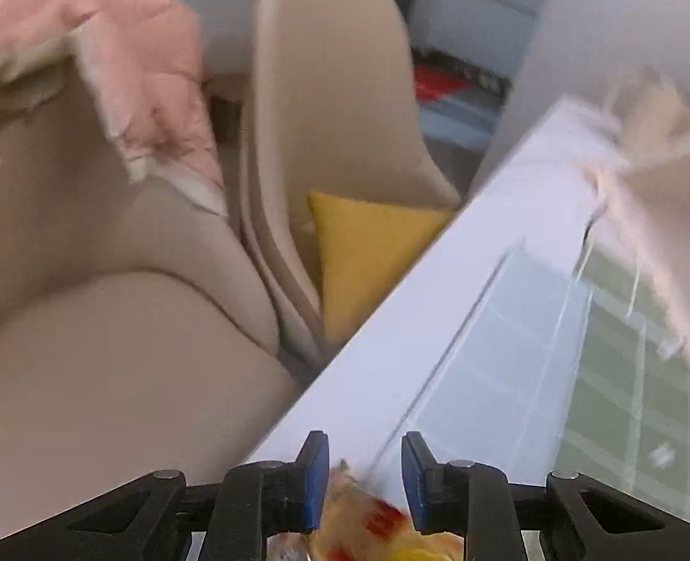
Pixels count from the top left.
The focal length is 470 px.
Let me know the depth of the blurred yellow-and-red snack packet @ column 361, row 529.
I'd say 5 in.
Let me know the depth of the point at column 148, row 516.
I'd say 3 in.
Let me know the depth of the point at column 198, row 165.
I'd say 23 in.
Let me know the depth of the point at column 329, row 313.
I'd say 22 in.
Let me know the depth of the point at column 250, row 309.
I'd say 23 in.
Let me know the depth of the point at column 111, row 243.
I'd say 22 in.
